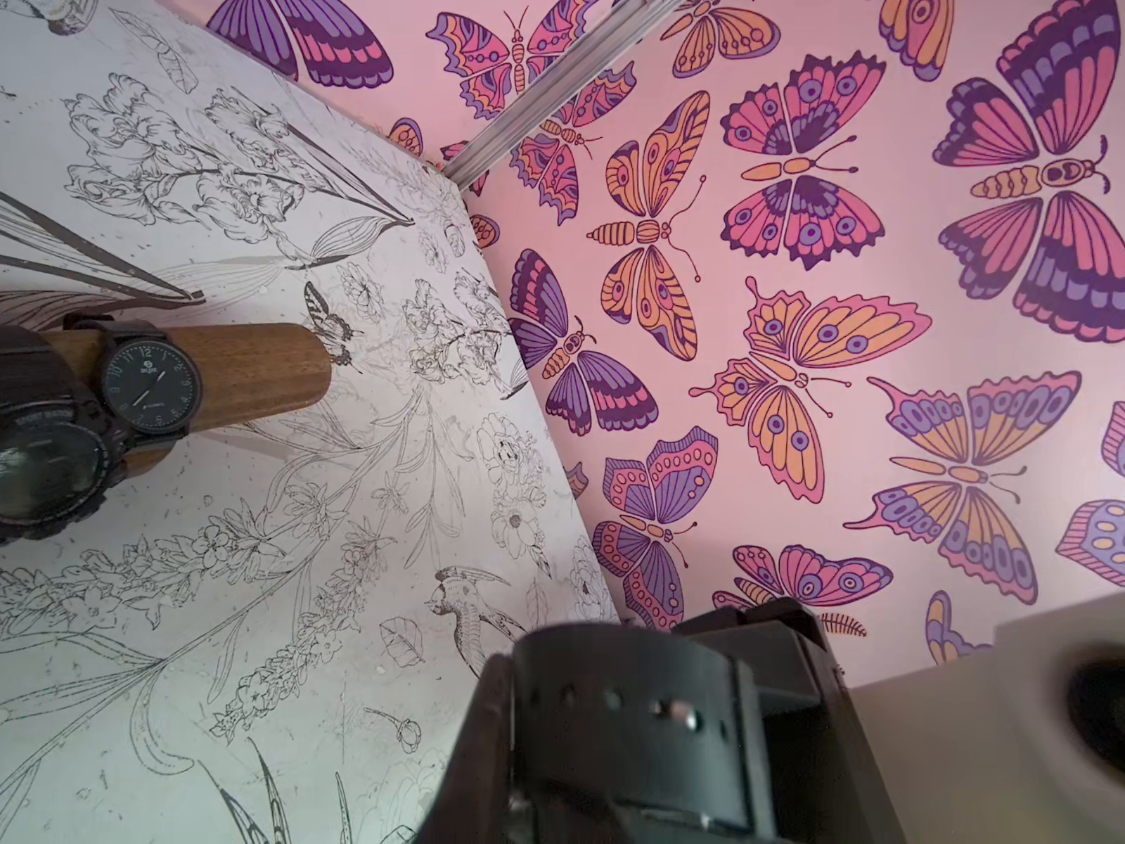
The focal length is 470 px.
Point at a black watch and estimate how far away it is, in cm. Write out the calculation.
Location: (29, 461)
Endpoints: (16, 326), (34, 539)
Size in the image = sqrt((34 - 16)^2 + (539 - 326)^2) = 214 px
True size ≈ 7.5 cm
Depth = focal length * true size / size in the image = 470 * 7.5 / 214 = 16.5 cm
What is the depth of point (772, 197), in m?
0.589
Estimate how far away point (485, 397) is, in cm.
60.8
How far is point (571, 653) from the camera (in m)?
0.077
